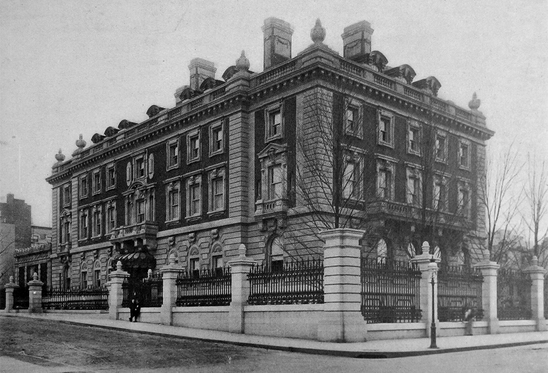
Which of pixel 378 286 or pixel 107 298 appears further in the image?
pixel 107 298

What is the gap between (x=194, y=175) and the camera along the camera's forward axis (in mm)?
40406

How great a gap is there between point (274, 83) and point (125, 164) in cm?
1753

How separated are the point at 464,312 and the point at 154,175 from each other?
26300 mm

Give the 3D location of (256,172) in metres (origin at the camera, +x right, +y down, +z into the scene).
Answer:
(-0.94, -0.76, 35.75)

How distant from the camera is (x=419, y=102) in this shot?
37.5 metres

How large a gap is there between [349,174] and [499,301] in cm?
1107

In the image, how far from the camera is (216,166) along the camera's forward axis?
125ft

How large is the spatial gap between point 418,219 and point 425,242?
543 inches

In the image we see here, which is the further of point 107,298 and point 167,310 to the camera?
point 107,298

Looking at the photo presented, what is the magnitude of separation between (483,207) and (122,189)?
25.1 m

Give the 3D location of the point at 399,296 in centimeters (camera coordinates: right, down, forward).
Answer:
(388, 340, 2044)

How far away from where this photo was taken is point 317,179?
30906 millimetres

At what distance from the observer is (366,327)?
18.9 metres

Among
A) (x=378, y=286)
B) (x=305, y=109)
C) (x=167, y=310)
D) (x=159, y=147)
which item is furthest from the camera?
(x=159, y=147)

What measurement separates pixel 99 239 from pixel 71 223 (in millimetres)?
6515

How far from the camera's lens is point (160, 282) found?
1086 inches

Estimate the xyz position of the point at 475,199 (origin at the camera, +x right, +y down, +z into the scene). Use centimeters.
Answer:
(1230, 77, 4034)

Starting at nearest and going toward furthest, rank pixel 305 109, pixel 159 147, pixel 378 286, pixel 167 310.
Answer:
1. pixel 378 286
2. pixel 167 310
3. pixel 305 109
4. pixel 159 147

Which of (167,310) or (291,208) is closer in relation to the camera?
(167,310)

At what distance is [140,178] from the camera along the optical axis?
1785 inches

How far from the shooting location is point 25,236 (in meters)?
78.6

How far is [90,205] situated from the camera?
52.0 metres
